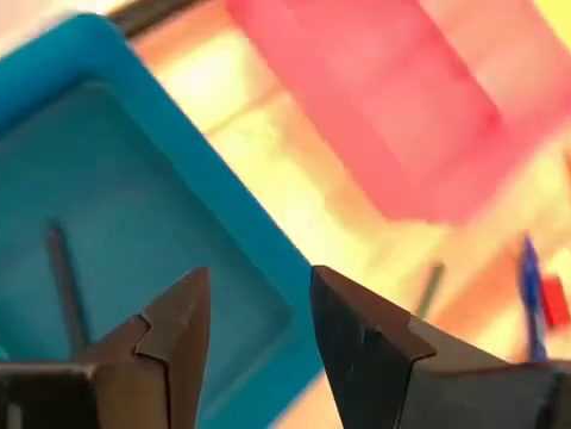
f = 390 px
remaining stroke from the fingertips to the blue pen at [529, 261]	21.5 cm.
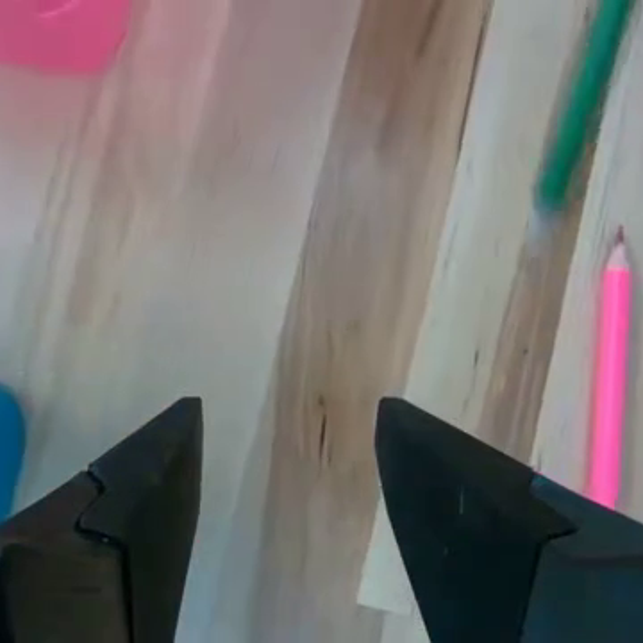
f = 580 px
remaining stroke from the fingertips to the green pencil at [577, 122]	11.2 cm.
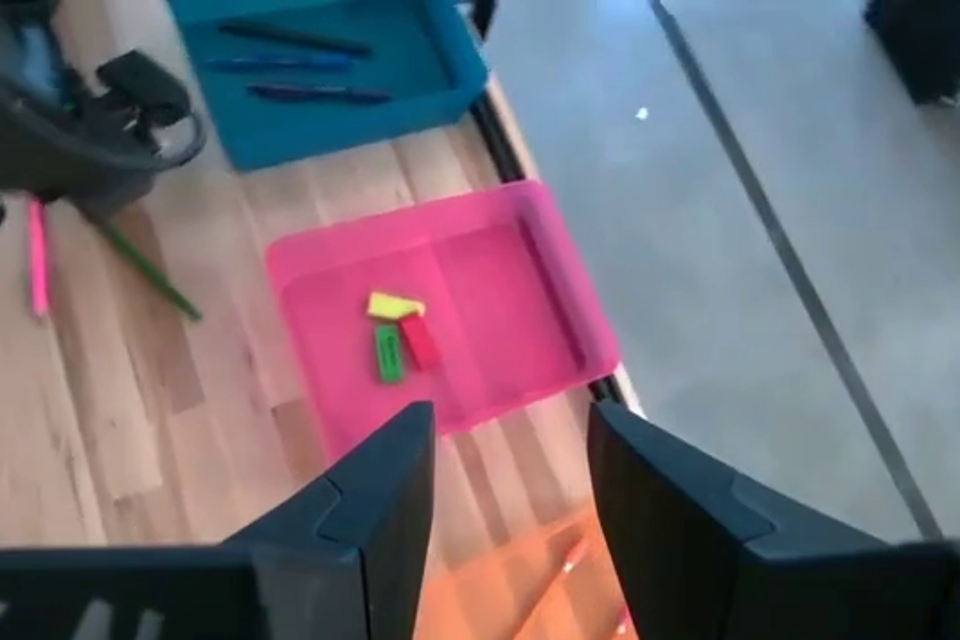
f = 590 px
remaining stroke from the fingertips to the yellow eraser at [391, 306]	39.1 cm.
